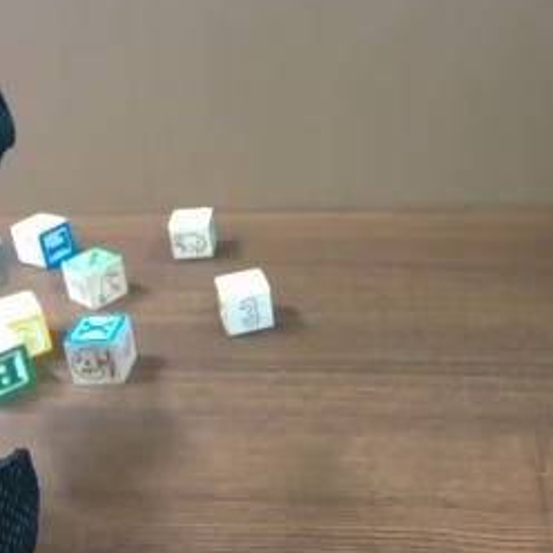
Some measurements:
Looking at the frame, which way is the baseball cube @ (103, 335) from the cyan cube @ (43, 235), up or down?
down
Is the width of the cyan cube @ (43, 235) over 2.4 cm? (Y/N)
Y
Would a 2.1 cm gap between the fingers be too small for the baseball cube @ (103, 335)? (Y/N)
Y
